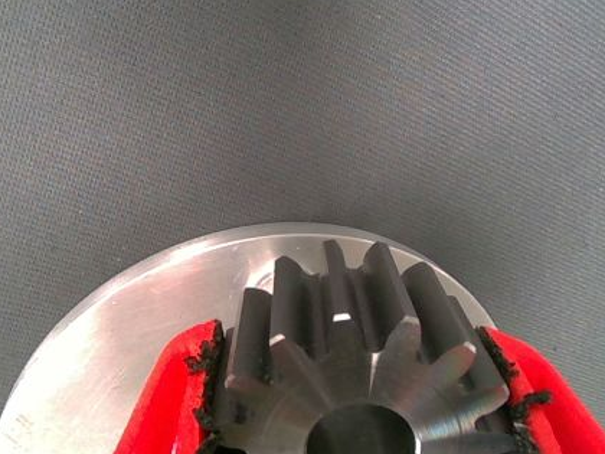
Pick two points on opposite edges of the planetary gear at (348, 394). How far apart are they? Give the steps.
Actual size: about 3.9 cm
Endpoints: (218, 394), (507, 394)
Apparent size = 507 - 218 = 289 px
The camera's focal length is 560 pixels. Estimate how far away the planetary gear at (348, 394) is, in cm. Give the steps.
Depth = focal length * actual size / apparent size = 560 * 3.9 / 289 = 7.6 cm
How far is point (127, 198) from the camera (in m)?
0.11
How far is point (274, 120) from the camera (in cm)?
11.5
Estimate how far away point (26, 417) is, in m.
0.12
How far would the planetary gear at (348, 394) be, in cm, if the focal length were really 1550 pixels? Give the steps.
Depth = focal length * actual size / apparent size = 1550 * 3.9 / 289 = 20.9 cm
